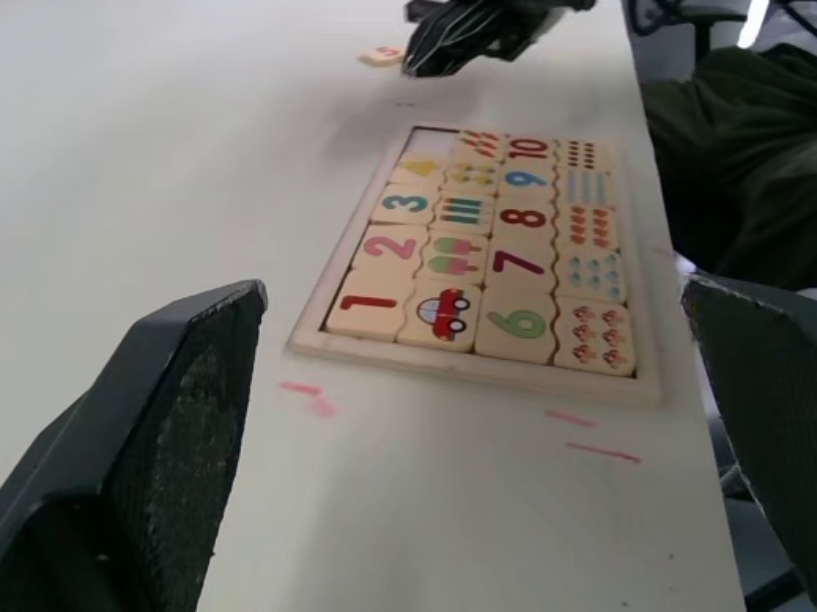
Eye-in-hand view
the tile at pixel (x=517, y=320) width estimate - 3 cm
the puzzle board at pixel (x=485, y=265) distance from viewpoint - 26 cm
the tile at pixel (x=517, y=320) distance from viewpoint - 23 cm
